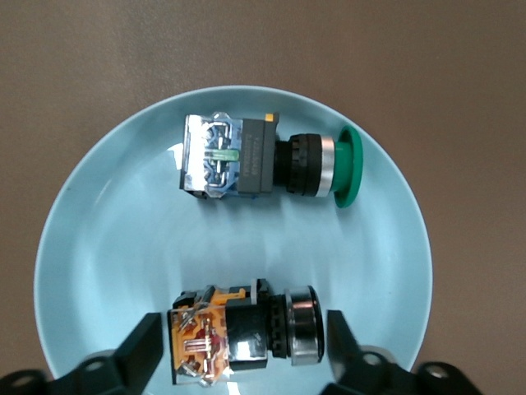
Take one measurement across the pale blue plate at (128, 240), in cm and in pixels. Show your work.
Actual span ≈ 17.6 cm
Edges: (43, 233), (424, 225)
Span in pixels = sqrt((424 - 43)^2 + (233 - 225)^2) = 381 px
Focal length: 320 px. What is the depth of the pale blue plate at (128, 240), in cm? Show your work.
Depth = focal length * actual span / span in pixels = 320 * 17.6 / 381 = 14.8 cm
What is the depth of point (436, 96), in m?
0.17
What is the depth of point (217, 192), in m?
0.14
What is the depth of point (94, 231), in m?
0.16
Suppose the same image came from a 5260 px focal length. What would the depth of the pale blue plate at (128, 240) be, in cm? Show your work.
Depth = focal length * actual span / span in pixels = 5260 * 17.6 / 381 = 243.0 cm
